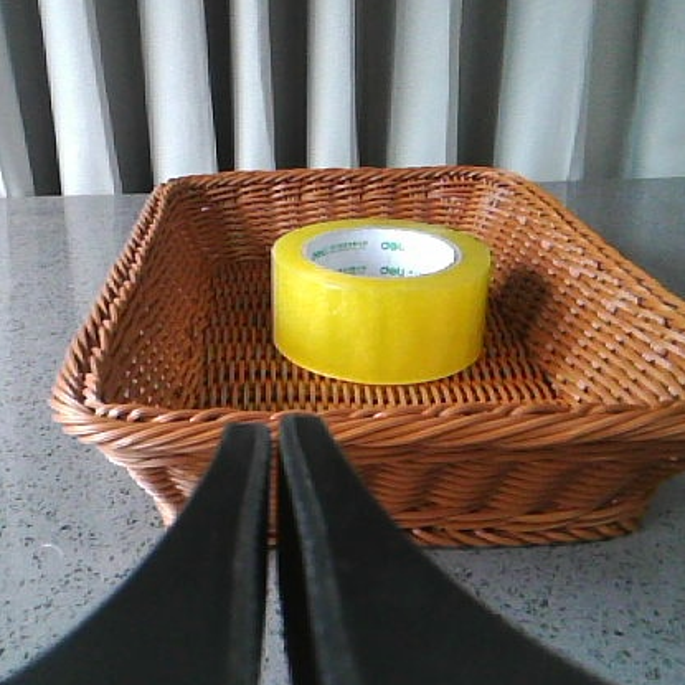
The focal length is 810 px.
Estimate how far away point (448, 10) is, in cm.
72.5
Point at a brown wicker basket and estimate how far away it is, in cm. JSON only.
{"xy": [603, 387], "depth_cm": 35.1}
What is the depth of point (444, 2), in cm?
72.3
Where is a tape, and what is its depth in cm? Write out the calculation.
Position in the image: (378, 299)
Edges: (273, 302), (486, 302)
Span in the image = 486 - 273 = 213 px
Physical span: about 10.7 cm
Depth = focal length * physical span / span in the image = 810 * 10.7 / 213 = 40.7 cm
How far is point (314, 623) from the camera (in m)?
0.071
